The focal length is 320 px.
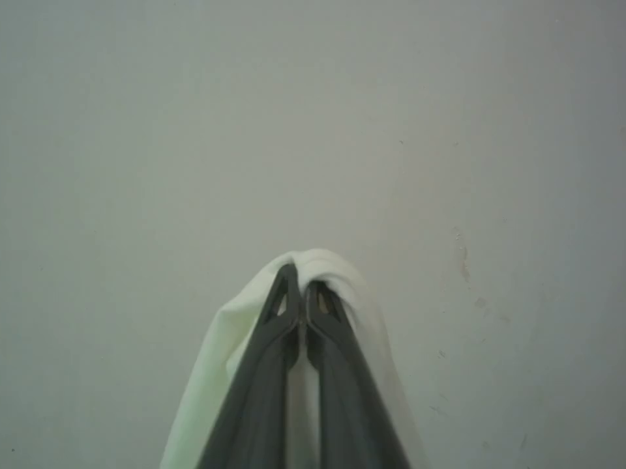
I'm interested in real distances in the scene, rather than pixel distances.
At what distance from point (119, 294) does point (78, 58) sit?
0.356 m

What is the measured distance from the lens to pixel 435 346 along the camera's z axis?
0.482 metres

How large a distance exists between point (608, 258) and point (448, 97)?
342 millimetres

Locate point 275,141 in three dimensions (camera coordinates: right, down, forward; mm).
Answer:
(-54, -133, 467)

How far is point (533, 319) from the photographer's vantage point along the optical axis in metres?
0.473

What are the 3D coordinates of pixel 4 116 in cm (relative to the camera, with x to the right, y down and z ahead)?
(-45.6, -17.5, 46.2)

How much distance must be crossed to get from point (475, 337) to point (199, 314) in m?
0.427

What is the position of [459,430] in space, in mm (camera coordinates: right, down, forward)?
(235, 315, 490)

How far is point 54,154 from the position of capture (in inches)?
19.12

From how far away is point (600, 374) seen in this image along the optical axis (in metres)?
0.477

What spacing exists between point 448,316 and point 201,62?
0.515 m

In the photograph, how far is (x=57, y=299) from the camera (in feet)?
1.667

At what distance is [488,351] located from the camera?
48.0cm

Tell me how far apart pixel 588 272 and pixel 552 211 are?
0.367 ft

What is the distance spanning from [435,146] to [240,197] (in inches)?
11.40

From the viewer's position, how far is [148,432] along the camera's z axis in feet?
1.691

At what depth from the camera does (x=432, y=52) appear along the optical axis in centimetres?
44.8

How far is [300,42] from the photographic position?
45.4 cm
